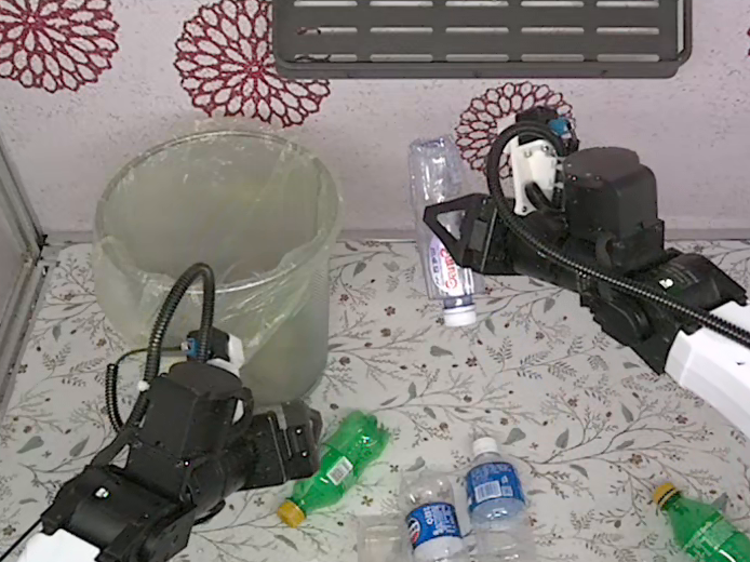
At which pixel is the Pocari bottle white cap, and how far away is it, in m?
(497, 536), 0.934 m
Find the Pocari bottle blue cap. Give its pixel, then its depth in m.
(431, 517), 0.880 m
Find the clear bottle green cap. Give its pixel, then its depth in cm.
(387, 536), 88.2 cm
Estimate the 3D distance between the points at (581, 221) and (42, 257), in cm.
92.6
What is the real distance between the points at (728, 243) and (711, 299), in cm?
74.7
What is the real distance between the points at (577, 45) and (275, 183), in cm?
39.5
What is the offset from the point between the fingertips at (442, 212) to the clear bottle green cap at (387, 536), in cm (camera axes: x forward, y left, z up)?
10.3, 5.2, -34.3
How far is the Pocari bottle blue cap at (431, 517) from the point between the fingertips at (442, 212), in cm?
33.6
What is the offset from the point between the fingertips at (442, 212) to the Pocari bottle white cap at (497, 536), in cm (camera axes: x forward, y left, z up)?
15.5, -7.6, -35.7
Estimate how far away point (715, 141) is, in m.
1.163
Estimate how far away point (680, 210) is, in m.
1.262
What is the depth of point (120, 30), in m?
1.016
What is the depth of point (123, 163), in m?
0.916
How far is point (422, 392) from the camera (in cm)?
105.9
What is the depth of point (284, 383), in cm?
102.7
